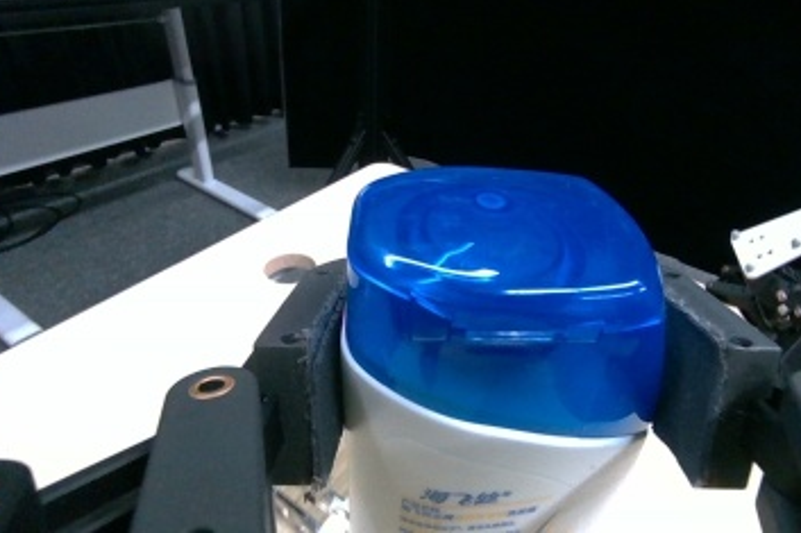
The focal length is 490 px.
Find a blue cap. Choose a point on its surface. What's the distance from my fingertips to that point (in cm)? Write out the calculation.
Where the fingertips would meet: at (489, 293), depth ≈ 11.4 cm
Blue cap: at (504, 300), depth ≈ 6.7 cm
Ahead = object depth - fingertip depth = 6.7 - 11.4 = -4.7 cm
Right of the fingertips ≈ -0.2 cm
Down from the fingertips ≈ -0.2 cm
Distance = sqrt(ahead^2 + right^2 + down^2) = sqrt((-4.7)^2 + (-0.2)^2 + (-0.2)^2) = 4.7 cm
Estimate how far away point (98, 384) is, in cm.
34.7
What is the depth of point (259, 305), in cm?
43.0
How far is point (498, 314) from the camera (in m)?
0.07
